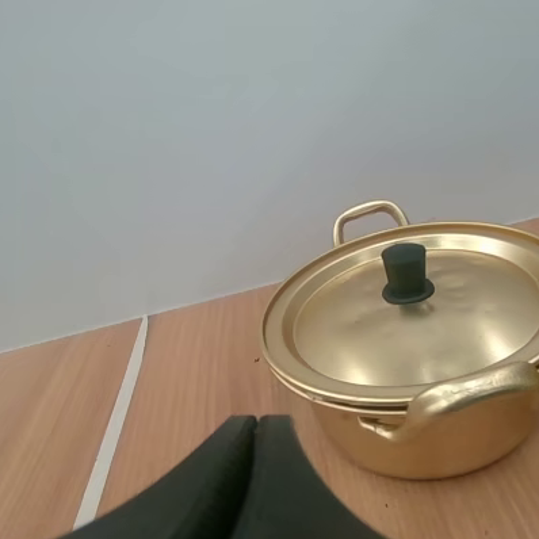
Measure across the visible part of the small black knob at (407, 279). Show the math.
Actual span ≈ 3.2 cm
Edge pixels: (406, 242), (408, 303)
Span in pixels = √((408 − 406)² + (303 − 242)²) = 61 px
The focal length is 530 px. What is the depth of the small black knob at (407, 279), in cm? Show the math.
Distance = focal length × actual span / span in pixels = 530 × 3.2 / 61 = 27.8 cm
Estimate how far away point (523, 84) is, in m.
0.429
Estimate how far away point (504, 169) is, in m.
0.467
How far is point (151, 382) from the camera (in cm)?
40.8
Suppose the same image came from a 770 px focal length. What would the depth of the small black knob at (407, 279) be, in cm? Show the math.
Distance = focal length × actual span / span in pixels = 770 × 3.2 / 61 = 40.4 cm
